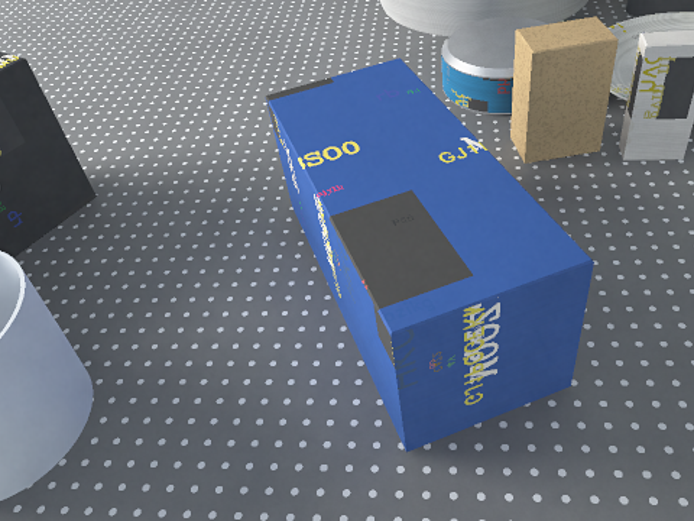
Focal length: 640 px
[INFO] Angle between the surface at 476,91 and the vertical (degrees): 0
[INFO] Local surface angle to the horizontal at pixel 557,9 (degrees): 71
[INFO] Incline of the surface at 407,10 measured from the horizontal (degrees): 71
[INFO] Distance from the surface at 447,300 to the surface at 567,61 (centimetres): 20
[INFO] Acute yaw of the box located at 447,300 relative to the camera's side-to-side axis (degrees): 71
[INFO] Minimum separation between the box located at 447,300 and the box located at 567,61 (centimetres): 6
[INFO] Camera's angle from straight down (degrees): 47
